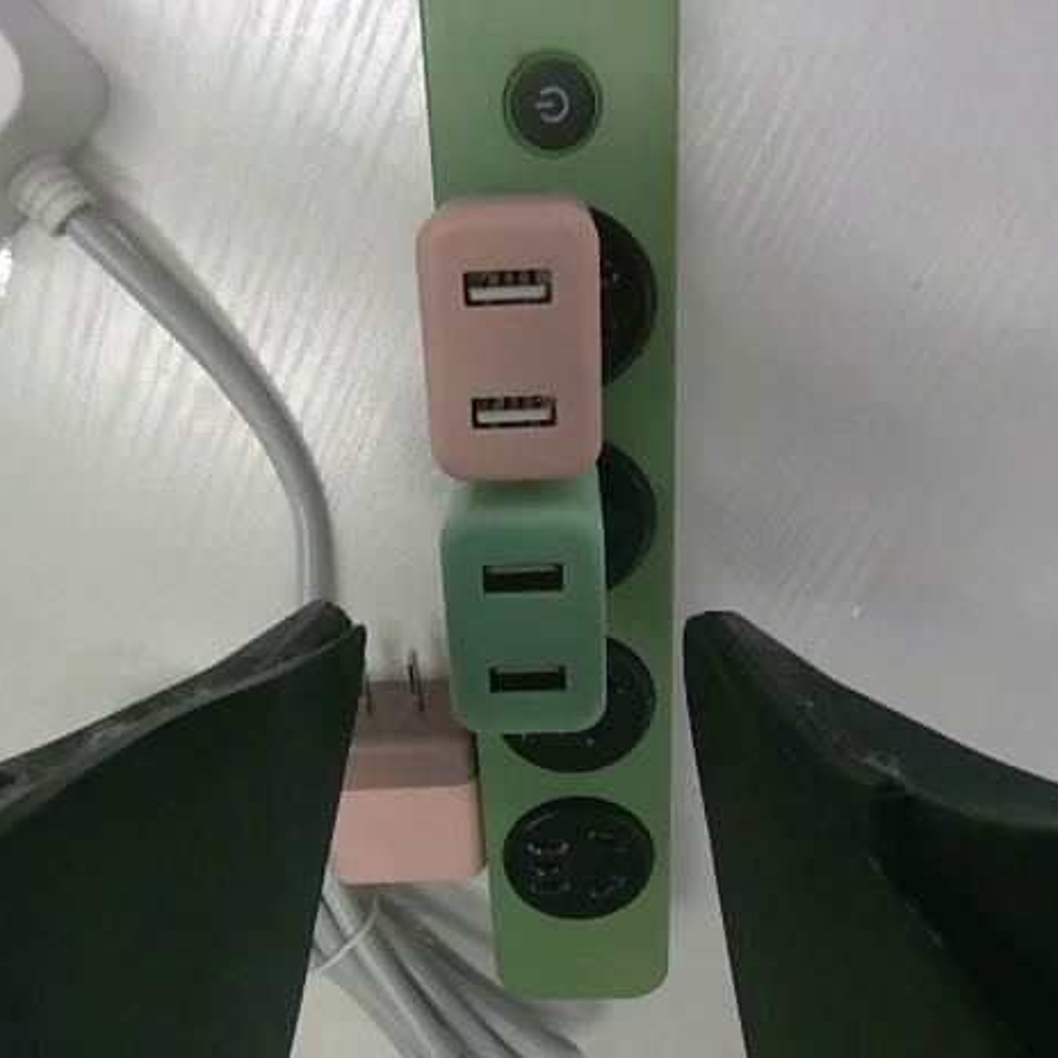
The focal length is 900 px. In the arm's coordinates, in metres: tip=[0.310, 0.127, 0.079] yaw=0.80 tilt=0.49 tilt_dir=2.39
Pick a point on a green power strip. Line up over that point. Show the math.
Green power strip: at (548, 55)
Going straight down, the gripper lands at: (519, 616)
Offset right in the image ≈ 0.004 m
Offset up in the image ≈ 0.088 m
Image right, in the arm's axes = (cos(yaw), sin(yaw)) = (cos(0.80), sin(0.80)) = (0.697, 0.717)
Image up, in the arm's axes = (-sin(yaw), cos(yaw)) = (-0.717, 0.697)
Move = offset right * image right + offset up * image up = 0.004 * (0.697, 0.717) + 0.088 * (-0.717, 0.697) = (-0.060, 0.064) m
Goal = tip + move = (0.310, 0.127) + (-0.060, 0.064) = (0.250, 0.191) m
Length of the move = sqrt((-0.060)^2 + 0.064^2) = 0.088 m
Lined up before moving (within 0.02 m)? 0.088 >= 0.02, so no
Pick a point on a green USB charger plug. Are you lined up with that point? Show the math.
Green USB charger plug: at (523, 546)
Going straight down, the gripper lands at: (519, 616)
Offset right in the image ≈ 0.001 m
Offset up in the image ≈ 0.015 m
Image right, in the arm's axes = (cos(yaw), sin(yaw)) = (cos(0.80), sin(0.80)) = (0.697, 0.717)
Image up, in the arm's axes = (-sin(yaw), cos(yaw)) = (-0.717, 0.697)
Move = offset right * image right + offset up * image up = 0.001 * (0.697, 0.717) + 0.015 * (-0.717, 0.697) = (-0.010, 0.011) m
Goal = tip + move = (0.310, 0.127) + (-0.010, 0.011) = (0.300, 0.138) m
Length of the move = sqrt((-0.010)^2 + 0.011^2) = 0.015 m
Lined up (within 0.02 m)? 0.015 < 0.02, so yes
